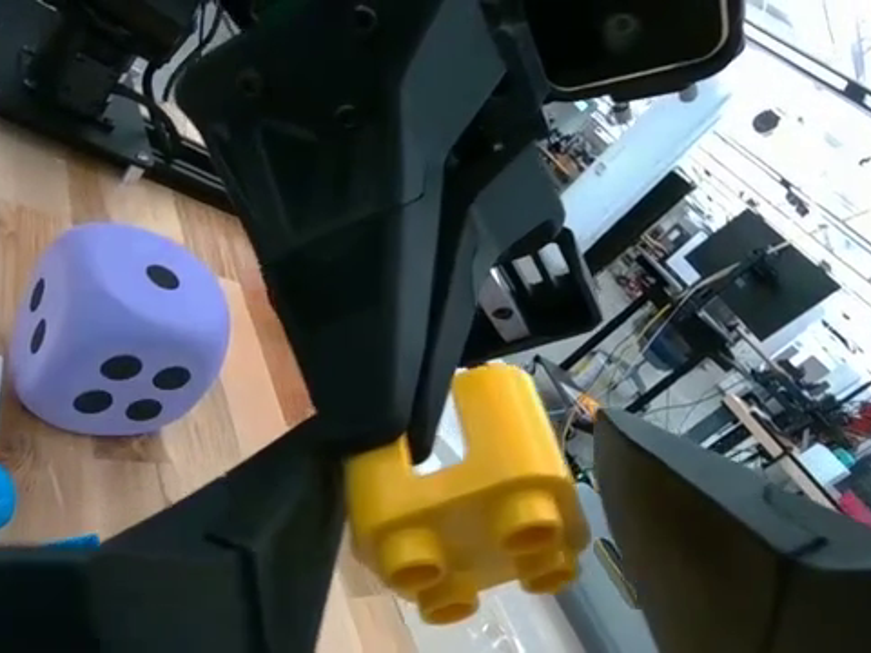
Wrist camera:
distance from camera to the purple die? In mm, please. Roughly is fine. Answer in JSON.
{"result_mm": 267}
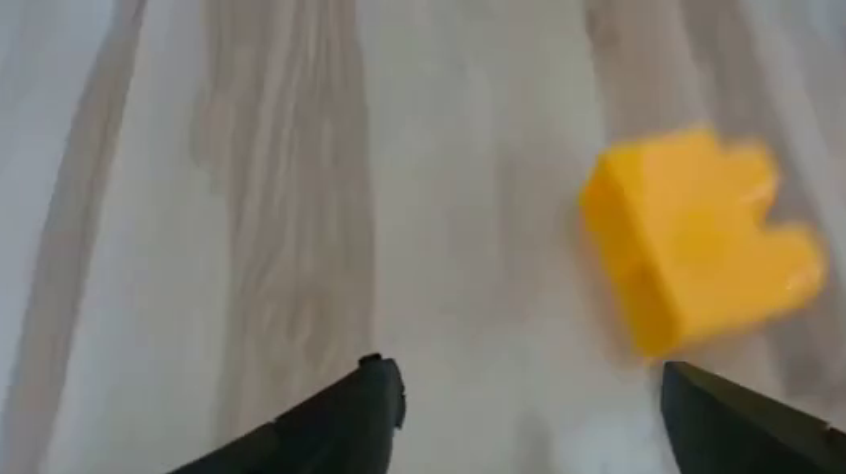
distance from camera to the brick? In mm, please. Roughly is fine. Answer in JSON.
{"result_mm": 152}
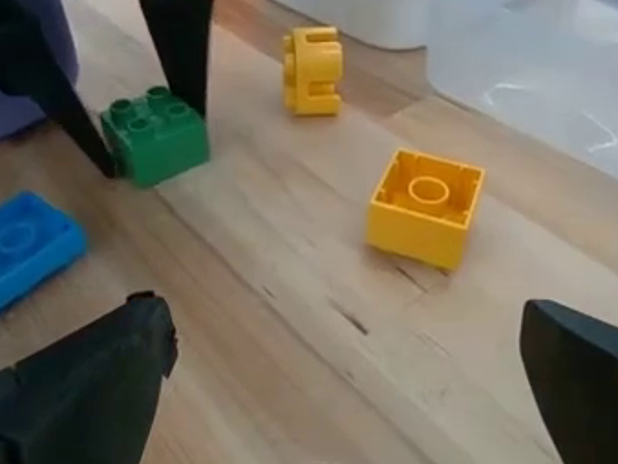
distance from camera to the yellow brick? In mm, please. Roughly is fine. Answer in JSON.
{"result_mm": 193}
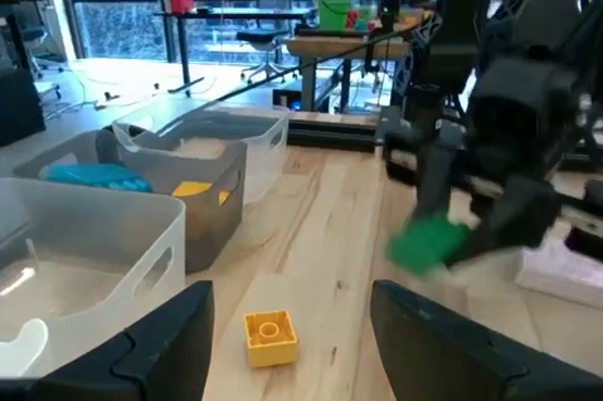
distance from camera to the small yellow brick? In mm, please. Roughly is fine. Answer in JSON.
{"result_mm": 271}
